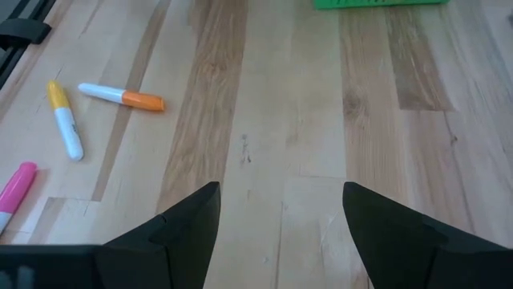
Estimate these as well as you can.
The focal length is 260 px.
If the gripper moved a little to the left in this view, would it get closer to the pink-capped white marker at (14,191)?
yes

If a hand at the photo's centre reaches for the pink-capped white marker at (14,191), does it go left or right?
left

Would the yellow-capped marker at (58,99) be in the half of this photo touching the neighbouring image if the neighbour went on the right?
no

Suppose the yellow-capped marker at (58,99) is dragged straight away from the orange-capped white marker at (147,101). Which way does it move in the camera's view, left or right?
left

Sliding the orange-capped white marker at (147,101) straight sideways out of the frame, which way is the shorter trip, left or right?
left

Which is nearer to bumping into the top border of the picture: the orange-capped white marker at (147,101) or the pink-capped white marker at (14,191)?
the orange-capped white marker

